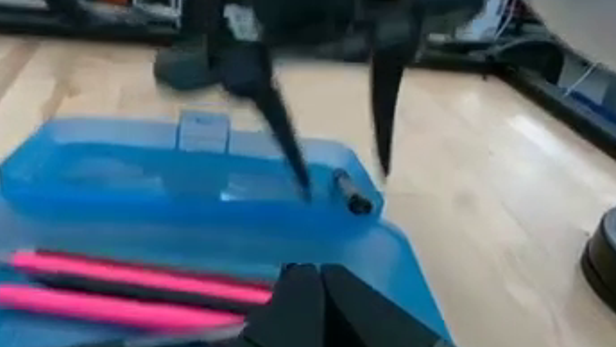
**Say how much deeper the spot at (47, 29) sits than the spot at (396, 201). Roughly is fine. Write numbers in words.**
Nineteen centimetres.

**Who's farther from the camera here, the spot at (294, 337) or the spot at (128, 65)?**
The spot at (128, 65).

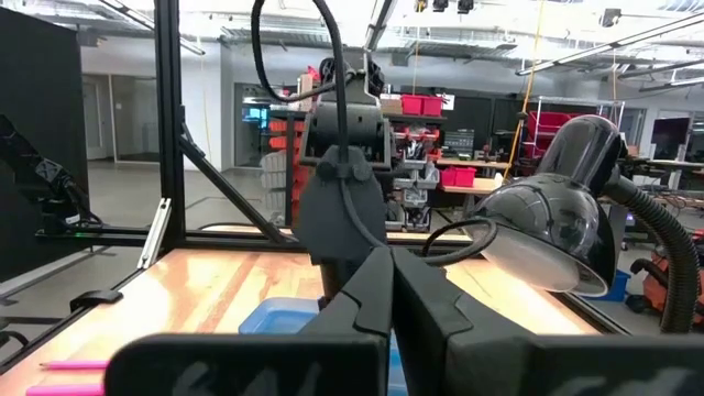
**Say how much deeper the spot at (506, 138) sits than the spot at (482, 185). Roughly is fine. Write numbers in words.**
One hundred two centimetres.

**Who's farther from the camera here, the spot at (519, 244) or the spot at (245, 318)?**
The spot at (245, 318).

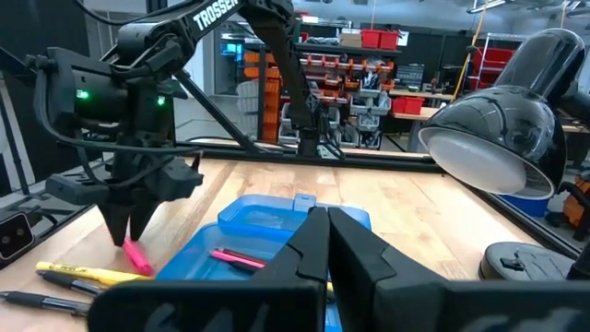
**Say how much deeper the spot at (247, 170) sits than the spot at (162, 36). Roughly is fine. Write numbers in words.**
Thirty-six centimetres.

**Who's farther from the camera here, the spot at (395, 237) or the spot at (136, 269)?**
The spot at (395, 237).

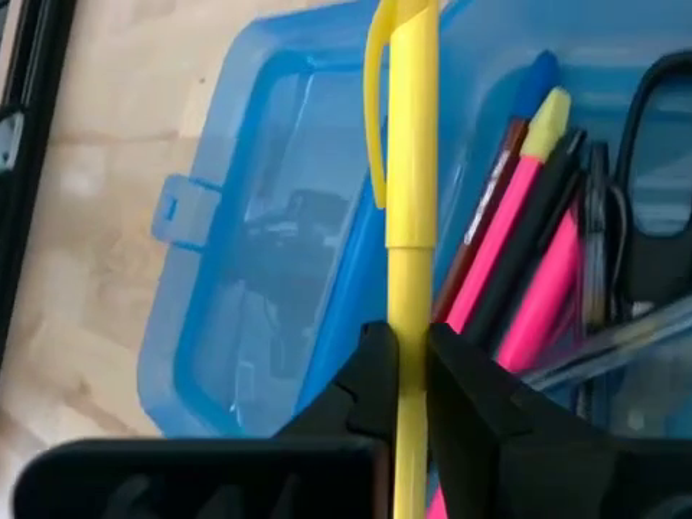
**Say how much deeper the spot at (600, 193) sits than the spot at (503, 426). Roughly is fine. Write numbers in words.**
Eight centimetres.

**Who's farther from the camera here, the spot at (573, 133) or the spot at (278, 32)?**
The spot at (278, 32).

